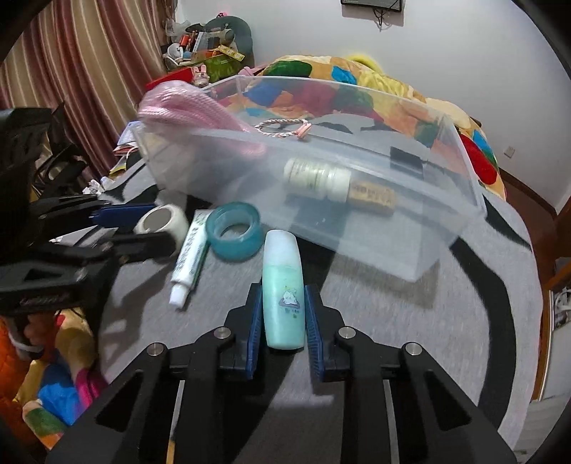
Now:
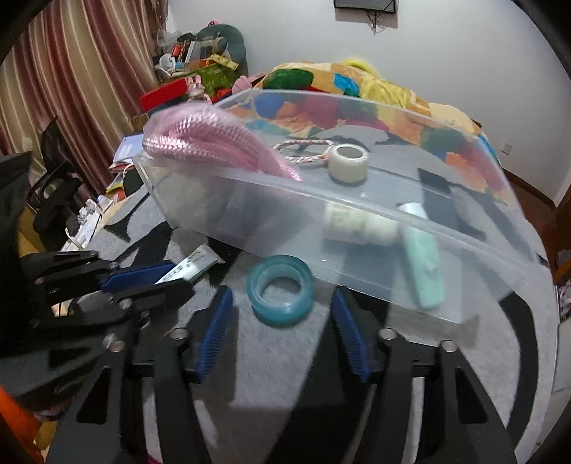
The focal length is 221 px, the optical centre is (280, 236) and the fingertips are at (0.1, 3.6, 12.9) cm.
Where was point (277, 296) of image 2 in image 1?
[231, 237]
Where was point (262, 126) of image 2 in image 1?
[258, 113]
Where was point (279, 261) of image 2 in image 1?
[235, 207]
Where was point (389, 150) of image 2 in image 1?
[372, 134]
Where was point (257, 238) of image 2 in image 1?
[228, 194]
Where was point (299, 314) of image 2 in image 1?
[245, 250]
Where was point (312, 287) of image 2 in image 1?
[259, 228]
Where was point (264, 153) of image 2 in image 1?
[226, 118]
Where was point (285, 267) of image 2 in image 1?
[241, 213]
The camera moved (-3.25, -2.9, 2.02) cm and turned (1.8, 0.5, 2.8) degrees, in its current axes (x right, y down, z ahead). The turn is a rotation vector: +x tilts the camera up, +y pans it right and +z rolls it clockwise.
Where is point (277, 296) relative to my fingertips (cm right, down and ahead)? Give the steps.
In image 1: (231, 237)
Lens distortion: small
Corrected for the turn = (231, 237) rotated by (-1.8, -0.5, -2.8) degrees = (229, 246)
Parallax in y = 246 - 296 = -50 px
Pixels from centre = 246 - 236 = 10 px
Depth = (focal length × move down - pixels from centre × move ahead) / parallax = (221 × (-2.9) - 10 × 2.02) / (-50) = (-640.9 - 20.2) / (-50) = -661.1 / (-50) = 13.2 cm
Right of the camera = (x - centre x) × depth / focal length = (277 - 280) × 13.2 / 221 = -0.2 cm
Down from the camera = (y - centre y) × depth / focal length = (296 - 236) × 13.2 / 221 = 3.6 cm
Offset = (right, down, depth) - fingertips = (-0.2, 3.6, 13.2) - (0.1, 3.6, 12.9) = (-0.3, 0.0, 0.3) cm
Would the fingertips close on that exact spot? yes
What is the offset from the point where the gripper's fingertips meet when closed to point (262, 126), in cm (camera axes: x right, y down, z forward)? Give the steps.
In image 1: (258, 113)
Lens distortion: too large to triangulate
Depth ≈ 24.3 cm
Right of the camera ≈ -2.2 cm
Down from the camera ≈ -13.3 cm
Offset = (right, down, depth) - fingertips = (-2.2, -13.3, 24.3) - (0.1, 3.6, 12.9) = (-2.3, -16.9, 11.4) cm
Would the fingertips close on that exact spot? no
